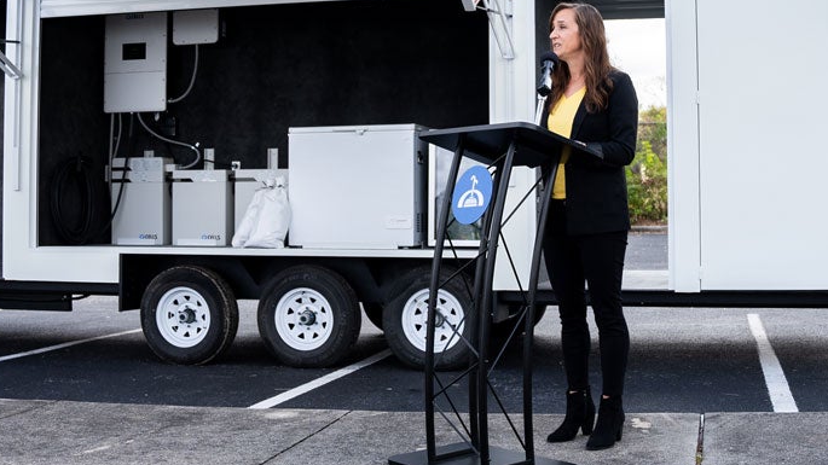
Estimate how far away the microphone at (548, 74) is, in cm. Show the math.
Edge pixels: (551, 51), (540, 97)
True size parallel to the image plane ≈ 17.5 cm
Apparent size = √((551 − 540)² + (97 − 51)²) = 47 px
Focal length ≈ 1190 px
Depth = focal length × true size / apparent size = 1190 × 17.5 / 47 = 443.1 cm
